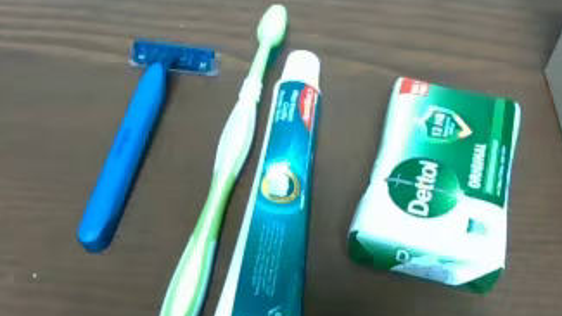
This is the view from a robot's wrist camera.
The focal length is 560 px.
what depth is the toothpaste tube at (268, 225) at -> I'd say 217 millimeters.
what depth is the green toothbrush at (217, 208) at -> I'd say 230 millimeters.
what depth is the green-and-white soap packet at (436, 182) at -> I'd say 207 millimeters.
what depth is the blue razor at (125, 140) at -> I'd say 250 millimeters.
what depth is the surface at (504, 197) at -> I'd say 202 millimeters.
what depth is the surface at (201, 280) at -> I'd say 211 millimeters.
